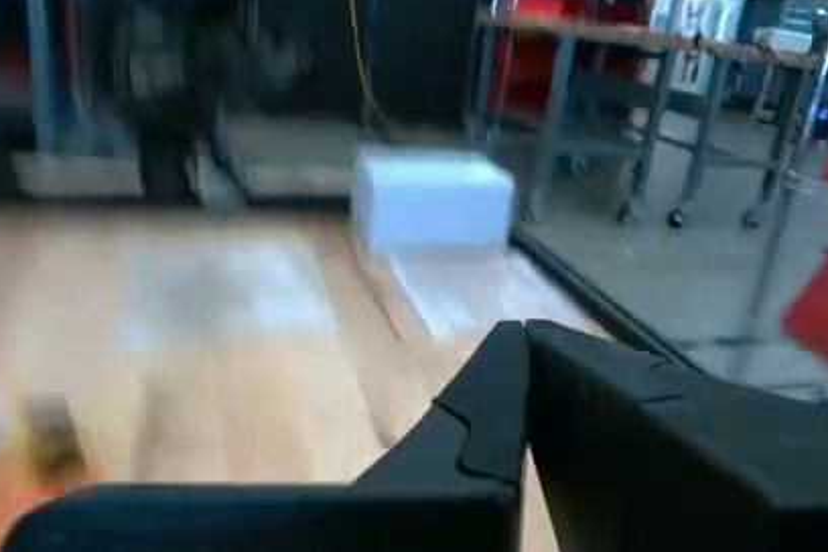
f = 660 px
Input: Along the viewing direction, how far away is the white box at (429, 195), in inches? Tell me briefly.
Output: The white box at (429, 195) sits 26.7 inches from the camera.
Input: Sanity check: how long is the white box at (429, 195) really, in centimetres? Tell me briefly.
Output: Lengthwise, the white box at (429, 195) comes in at around 17.2 centimetres.
